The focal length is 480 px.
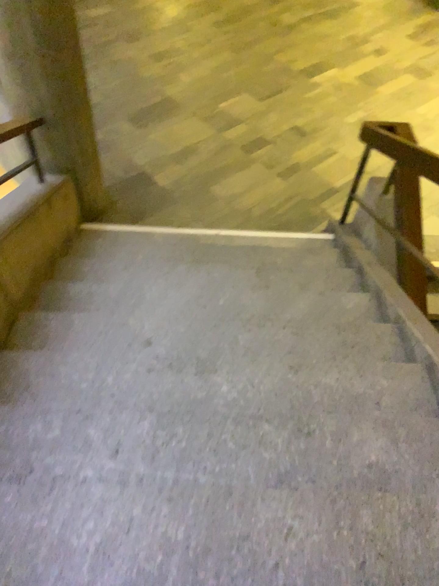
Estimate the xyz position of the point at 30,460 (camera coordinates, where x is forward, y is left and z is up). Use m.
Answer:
(1.64, 0.64, -0.58)

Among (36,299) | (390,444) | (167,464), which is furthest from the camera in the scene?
(36,299)

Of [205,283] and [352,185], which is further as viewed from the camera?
[352,185]

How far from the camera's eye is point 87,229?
371cm

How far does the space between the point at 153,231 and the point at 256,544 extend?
270cm

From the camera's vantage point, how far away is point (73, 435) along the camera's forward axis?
1755mm

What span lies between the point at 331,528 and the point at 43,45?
9.05 ft

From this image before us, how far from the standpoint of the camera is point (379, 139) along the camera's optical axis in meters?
3.01

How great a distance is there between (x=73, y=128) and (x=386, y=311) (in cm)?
229

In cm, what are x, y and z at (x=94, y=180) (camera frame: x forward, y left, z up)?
(359, 92, 78)

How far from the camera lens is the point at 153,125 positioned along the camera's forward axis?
484cm

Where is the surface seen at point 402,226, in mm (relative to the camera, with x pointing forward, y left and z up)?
(2648, -1004, 329)

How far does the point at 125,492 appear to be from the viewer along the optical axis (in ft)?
4.98

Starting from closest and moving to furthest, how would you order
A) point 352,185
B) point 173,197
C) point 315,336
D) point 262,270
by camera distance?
point 315,336 → point 262,270 → point 352,185 → point 173,197

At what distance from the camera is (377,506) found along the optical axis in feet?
4.90

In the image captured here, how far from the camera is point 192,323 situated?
254 centimetres

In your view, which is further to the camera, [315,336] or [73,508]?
[315,336]

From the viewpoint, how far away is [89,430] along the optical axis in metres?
1.78

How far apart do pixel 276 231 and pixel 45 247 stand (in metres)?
1.84

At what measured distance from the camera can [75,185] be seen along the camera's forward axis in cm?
348

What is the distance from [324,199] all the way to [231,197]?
2.70 feet

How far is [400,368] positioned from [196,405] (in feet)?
3.12

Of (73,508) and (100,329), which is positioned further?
(100,329)
